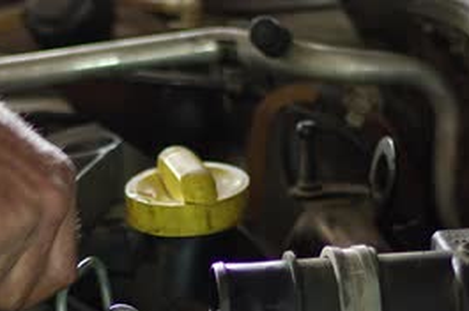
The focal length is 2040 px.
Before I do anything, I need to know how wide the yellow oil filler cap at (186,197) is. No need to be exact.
The real-world width of the yellow oil filler cap at (186,197) is close to 7 centimeters.
